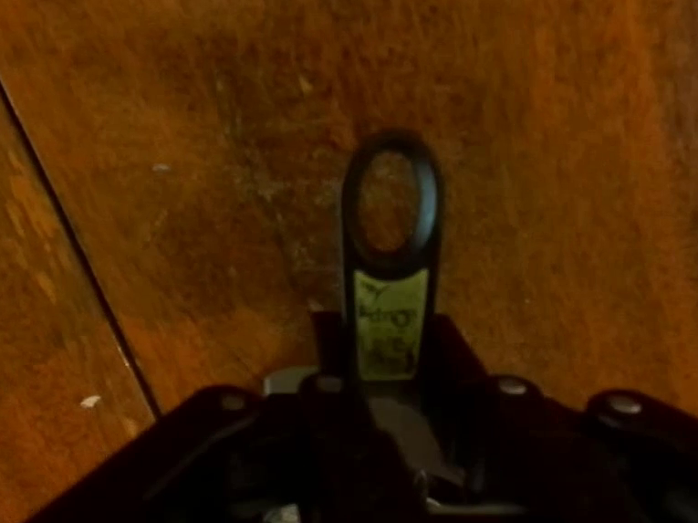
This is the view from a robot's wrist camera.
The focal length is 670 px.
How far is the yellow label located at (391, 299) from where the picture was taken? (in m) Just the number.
0.157

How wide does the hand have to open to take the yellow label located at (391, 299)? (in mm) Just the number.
16

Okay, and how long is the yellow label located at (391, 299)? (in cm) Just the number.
2.5

